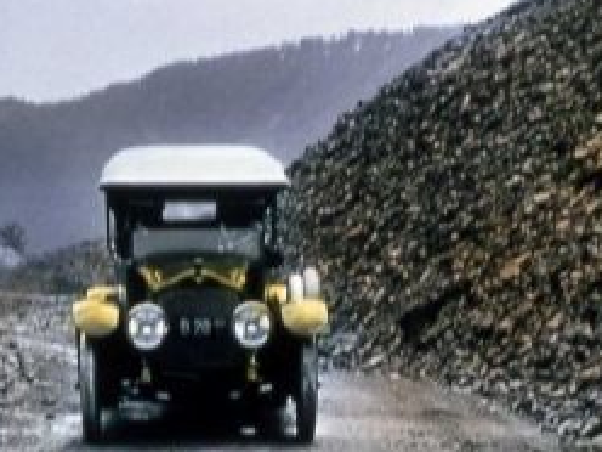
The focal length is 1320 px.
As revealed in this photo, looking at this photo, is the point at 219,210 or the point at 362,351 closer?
the point at 219,210

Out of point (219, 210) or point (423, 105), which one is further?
point (423, 105)

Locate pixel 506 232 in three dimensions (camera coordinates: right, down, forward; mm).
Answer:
(3641, 97, 24099)

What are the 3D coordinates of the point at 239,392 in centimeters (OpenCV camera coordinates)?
(-56, 150, 1196)

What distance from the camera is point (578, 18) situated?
3152cm

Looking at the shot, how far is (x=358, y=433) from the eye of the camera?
12720 mm

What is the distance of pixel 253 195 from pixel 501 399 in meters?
5.64

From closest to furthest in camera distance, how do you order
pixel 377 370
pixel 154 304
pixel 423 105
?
pixel 154 304 → pixel 377 370 → pixel 423 105

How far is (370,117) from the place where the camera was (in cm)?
3801

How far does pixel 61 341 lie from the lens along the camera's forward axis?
84.2 feet

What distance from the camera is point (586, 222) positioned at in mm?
22068

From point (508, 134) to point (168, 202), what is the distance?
1651 cm

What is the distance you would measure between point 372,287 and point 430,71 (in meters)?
11.6

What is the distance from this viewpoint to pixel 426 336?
22684mm

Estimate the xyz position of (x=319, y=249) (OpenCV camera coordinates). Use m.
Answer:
(0.42, 0.55, 32.01)

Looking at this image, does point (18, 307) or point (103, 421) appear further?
point (18, 307)

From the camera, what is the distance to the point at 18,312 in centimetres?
3339

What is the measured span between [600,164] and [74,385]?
10.5 metres

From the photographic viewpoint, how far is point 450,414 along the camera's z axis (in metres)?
15.1

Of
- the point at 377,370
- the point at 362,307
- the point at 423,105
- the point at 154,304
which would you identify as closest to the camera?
the point at 154,304

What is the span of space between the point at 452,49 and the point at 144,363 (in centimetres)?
2758

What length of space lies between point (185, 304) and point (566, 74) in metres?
18.4

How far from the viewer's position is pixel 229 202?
13.0 metres
